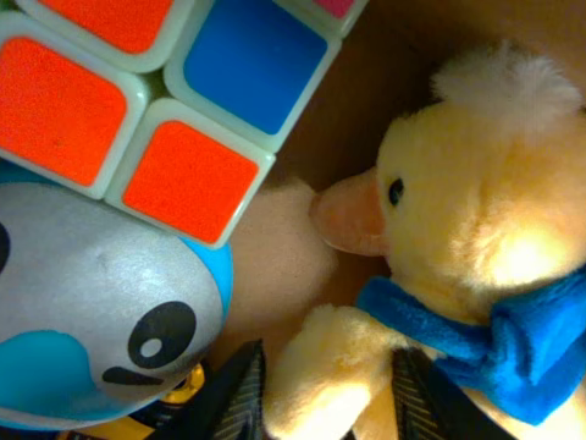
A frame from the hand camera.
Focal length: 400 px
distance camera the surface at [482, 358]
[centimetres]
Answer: 7.3
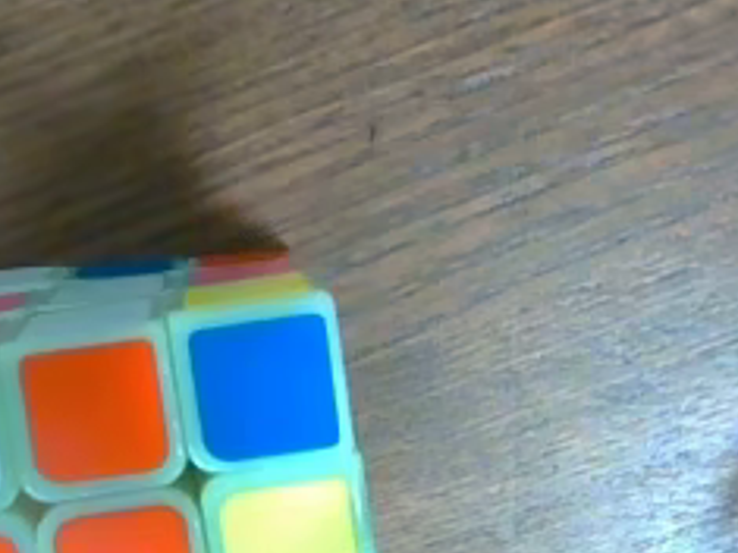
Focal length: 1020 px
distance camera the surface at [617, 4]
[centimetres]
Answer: 17.3
